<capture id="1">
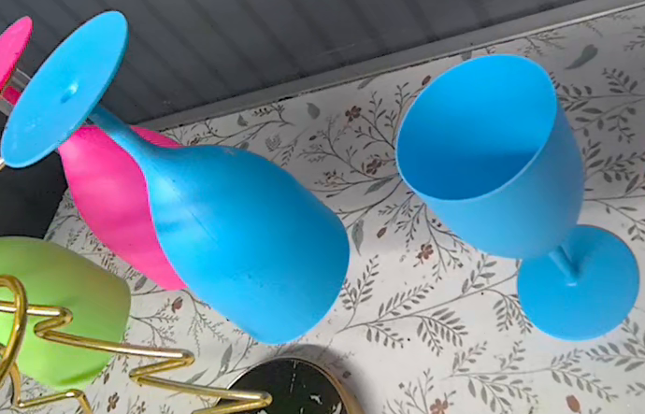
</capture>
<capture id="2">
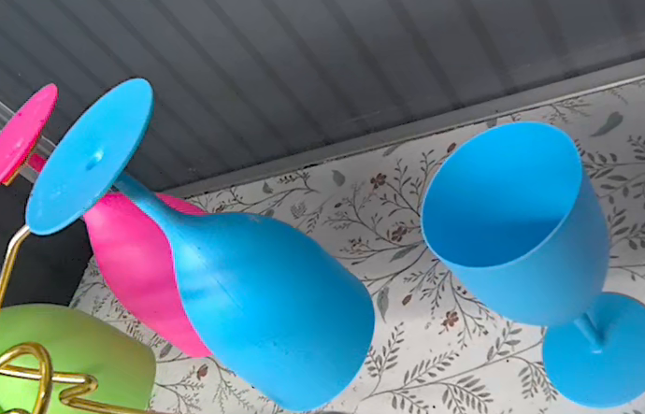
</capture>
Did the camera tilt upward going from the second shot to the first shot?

no

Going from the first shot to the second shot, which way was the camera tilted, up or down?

up

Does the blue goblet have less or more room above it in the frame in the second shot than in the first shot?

more

